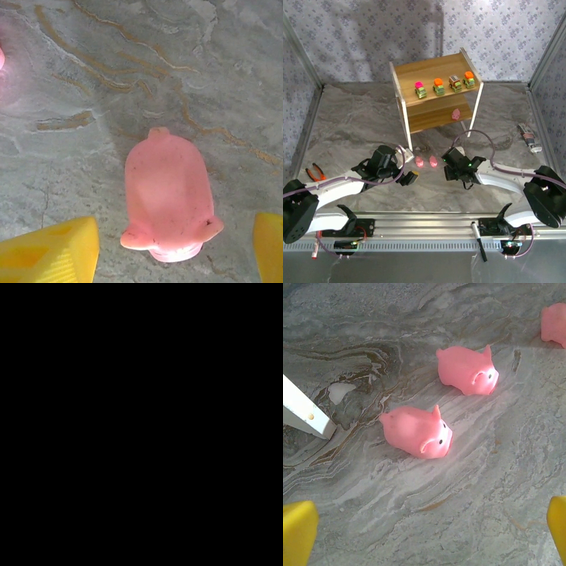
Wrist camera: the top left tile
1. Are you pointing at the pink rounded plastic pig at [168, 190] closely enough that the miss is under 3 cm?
yes
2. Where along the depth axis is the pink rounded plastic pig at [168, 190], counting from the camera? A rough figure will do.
9 cm
